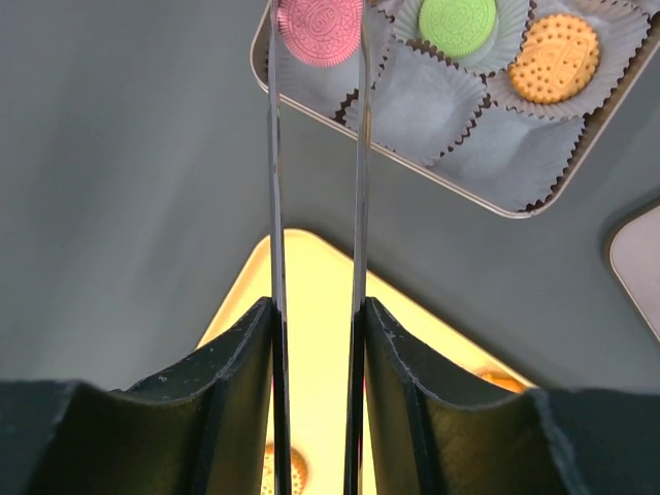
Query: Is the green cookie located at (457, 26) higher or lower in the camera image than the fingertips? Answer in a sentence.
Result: The green cookie located at (457, 26) is higher in the camera image.
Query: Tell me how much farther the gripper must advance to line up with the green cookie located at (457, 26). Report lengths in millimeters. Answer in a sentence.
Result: The forward offset of the green cookie located at (457, 26) from the gripper's fingertips along the gripper's axis is 167 millimeters.
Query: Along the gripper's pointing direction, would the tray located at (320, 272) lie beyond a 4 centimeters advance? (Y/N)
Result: Y.
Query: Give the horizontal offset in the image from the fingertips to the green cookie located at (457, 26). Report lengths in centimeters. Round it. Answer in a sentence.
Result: To line the gripper up with the green cookie located at (457, 26), it needs to move 8 centimeters right.
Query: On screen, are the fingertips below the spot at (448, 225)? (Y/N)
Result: Y.
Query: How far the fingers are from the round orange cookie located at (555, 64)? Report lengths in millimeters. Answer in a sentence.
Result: The round orange cookie located at (555, 64) sits 199 millimeters from the gripper's fingertips.
